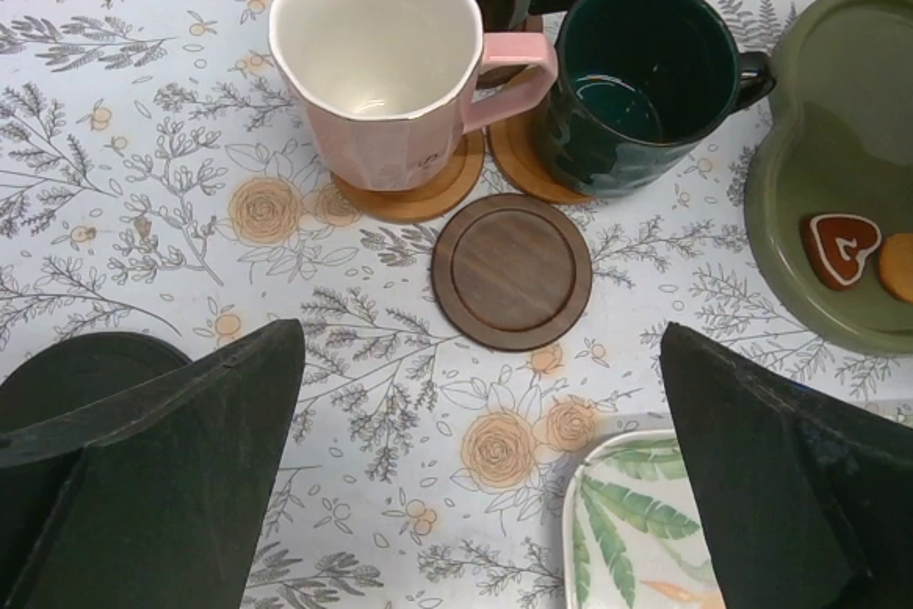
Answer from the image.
[request] To have a horizontal scan of the image reach the pink mug at <378, 39> before the dark green mug at <655, 71>, should it begin at the right or left edge?
1: left 2: right
[reply] 1
[request] To line the dark green mug at <655, 71> up horizontally with the pink mug at <378, 39> in the image, which way should it not slide, left or right?
1: left 2: right
[reply] 2
